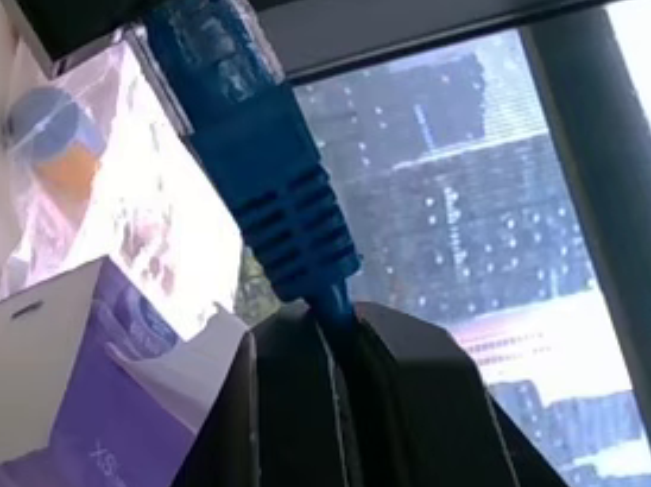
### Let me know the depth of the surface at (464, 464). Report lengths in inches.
2.7

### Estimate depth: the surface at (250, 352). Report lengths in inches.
3.3

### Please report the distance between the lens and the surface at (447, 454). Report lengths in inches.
2.7

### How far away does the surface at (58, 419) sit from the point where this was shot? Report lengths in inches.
10.3

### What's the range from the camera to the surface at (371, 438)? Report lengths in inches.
2.9

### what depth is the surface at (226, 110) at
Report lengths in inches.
3.3

